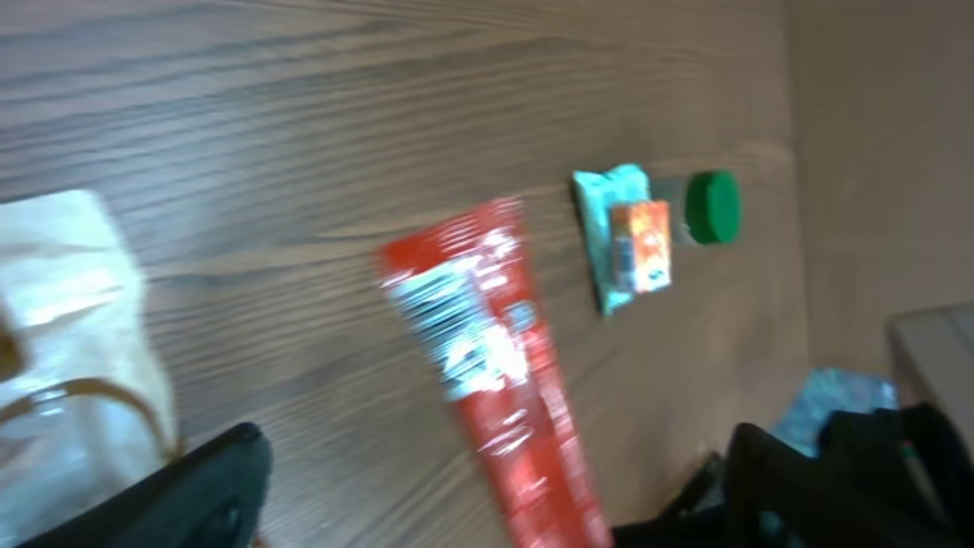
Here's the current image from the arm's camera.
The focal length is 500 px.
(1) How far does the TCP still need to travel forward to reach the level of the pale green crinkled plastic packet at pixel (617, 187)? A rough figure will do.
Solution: Something like 35 centimeters.
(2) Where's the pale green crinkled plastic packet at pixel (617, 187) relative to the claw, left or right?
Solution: The pale green crinkled plastic packet at pixel (617, 187)? right.
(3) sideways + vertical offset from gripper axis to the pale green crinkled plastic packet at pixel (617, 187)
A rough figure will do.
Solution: The in-plane displacement from the gripper axis to the pale green crinkled plastic packet at pixel (617, 187) amounts to 11 centimeters to the right and 5 centimeters down.
